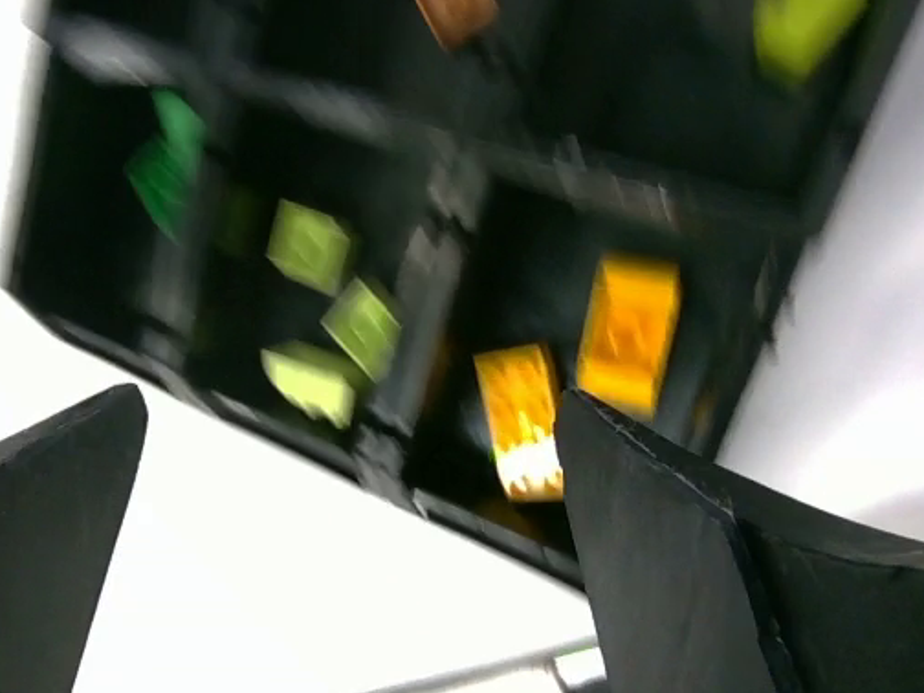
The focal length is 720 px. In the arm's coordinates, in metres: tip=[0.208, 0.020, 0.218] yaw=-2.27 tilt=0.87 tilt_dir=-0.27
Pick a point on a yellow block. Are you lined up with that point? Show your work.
Yellow block: at (633, 318)
Spot straight below the gripper: (559, 312)
Offset right in the picture ~ 0.034 m
Offset up in the picture ~ 0.001 m
Picture right, in the arm's axes = (cos(yaw), sin(yaw)) = (cos(-2.27), sin(-2.27)) = (-0.644, -0.765)
Picture up, in the arm's axes = (-sin(yaw), cos(yaw)) = (0.765, -0.644)
Move = offset right * picture right + offset up * picture up = 0.034 * (-0.644, -0.765) + 0.001 * (0.765, -0.644) = (-0.021, -0.027) m
Target = tip + move = (0.208, 0.020) + (-0.021, -0.027) = (0.187, -0.007) m
Distance to move = sqrt((-0.021)**2 + (-0.027)**2) = 0.034 m
Lined up (within 0.02 m)? 0.034 >= 0.02, so no
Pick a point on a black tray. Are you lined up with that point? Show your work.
Black tray: at (611, 118)
Spot straight below the gripper: (559, 312)
Offset right in the picture ~ 0.019 m
Offset up in the picture ~ 0.086 m
Picture right, in the arm's axes = (cos(yaw), sin(yaw)) = (cos(-2.27), sin(-2.27)) = (-0.644, -0.765)
Picture up, in the arm's axes = (-sin(yaw), cos(yaw)) = (0.765, -0.644)
Move = offset right * picture right + offset up * picture up = 0.019 * (-0.644, -0.765) + 0.086 * (0.765, -0.644) = (0.054, -0.070) m
Target = tip + move = (0.208, 0.020) + (0.054, -0.070) = (0.262, -0.050) m
Distance to move = sqrt(0.054**2 + (-0.070)**2) = 0.088 m
Lined up (within 0.02 m)? 0.088 >= 0.02, so no
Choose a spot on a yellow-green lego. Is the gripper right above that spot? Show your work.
Yellow-green lego: at (803, 15)
Spot straight below the gripper: (559, 312)
Offset right in the picture ~ 0.089 m
Offset up in the picture ~ 0.110 m
Picture right, in the arm's axes = (cos(yaw), sin(yaw)) = (cos(-2.27), sin(-2.27)) = (-0.644, -0.765)
Picture up, in the arm's axes = (-sin(yaw), cos(yaw)) = (0.765, -0.644)
Move = offset right * picture right + offset up * picture up = 0.089 * (-0.644, -0.765) + 0.110 * (0.765, -0.644) = (0.027, -0.139) m
Target = tip + move = (0.208, 0.020) + (0.027, -0.139) = (0.235, -0.119) m
Distance to move = sqrt(0.027**2 + (-0.139)**2) = 0.142 m
Lined up (within 0.02 m)? 0.142 >= 0.02, so no
